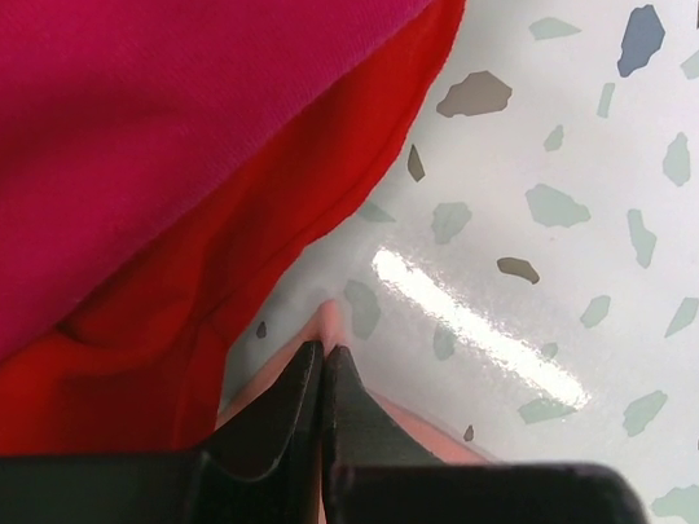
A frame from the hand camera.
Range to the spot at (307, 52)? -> 6.6 centimeters
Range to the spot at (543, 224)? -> 15.4 centimeters
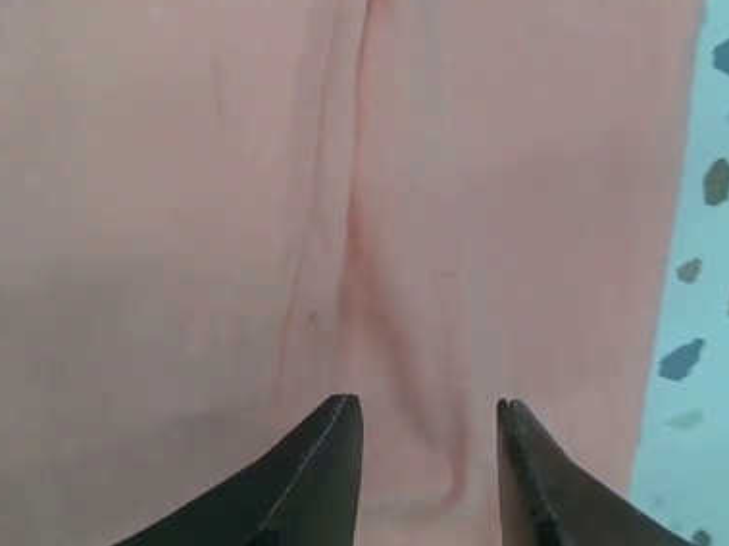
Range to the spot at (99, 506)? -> 19.8 centimeters
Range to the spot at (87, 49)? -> 18.5 centimeters
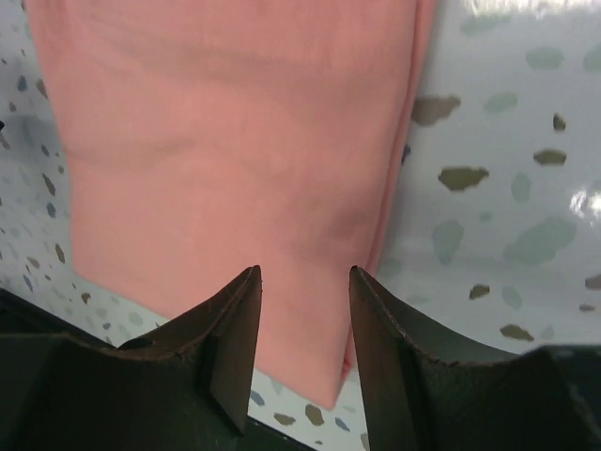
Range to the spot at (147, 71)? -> 19.5 centimeters
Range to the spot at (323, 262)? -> 18.8 centimeters
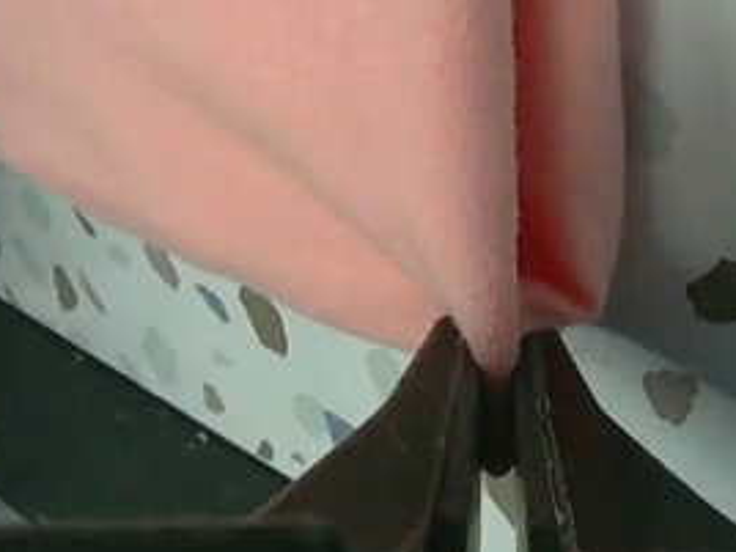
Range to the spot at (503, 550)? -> 20.6 centimeters
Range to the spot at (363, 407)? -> 22.3 centimeters
